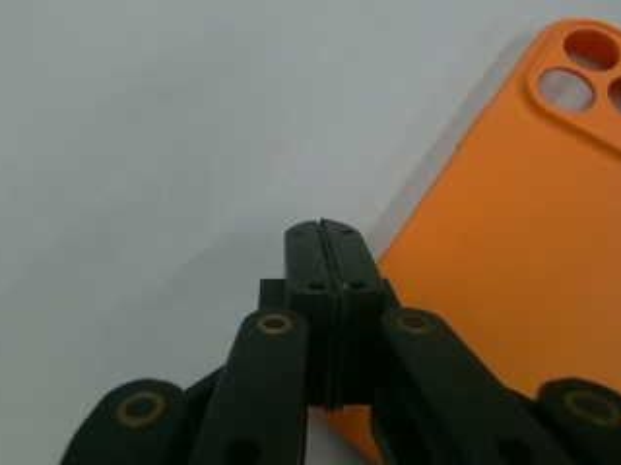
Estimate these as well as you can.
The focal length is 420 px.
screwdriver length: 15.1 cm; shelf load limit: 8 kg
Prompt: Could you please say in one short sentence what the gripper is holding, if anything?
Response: The gripper's jaws are closed and it isn't holding anything.

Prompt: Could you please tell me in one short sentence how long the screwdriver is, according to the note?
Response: The screwdriver is 15.1 cm long.

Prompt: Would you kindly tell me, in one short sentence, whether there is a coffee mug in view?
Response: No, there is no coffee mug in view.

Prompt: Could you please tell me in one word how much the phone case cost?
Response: Unknown

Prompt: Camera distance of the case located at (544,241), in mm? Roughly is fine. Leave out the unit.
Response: 119

